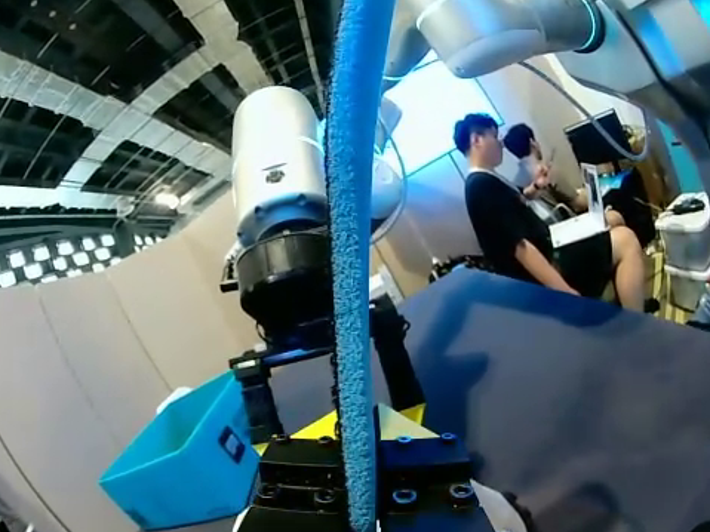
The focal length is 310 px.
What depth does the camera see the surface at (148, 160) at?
That's 5027 mm.

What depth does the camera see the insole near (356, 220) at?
That's 56 mm.

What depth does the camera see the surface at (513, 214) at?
That's 1172 mm.

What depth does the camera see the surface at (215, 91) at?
That's 4653 mm.

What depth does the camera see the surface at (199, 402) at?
That's 697 mm.

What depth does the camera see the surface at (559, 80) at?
That's 2051 mm.

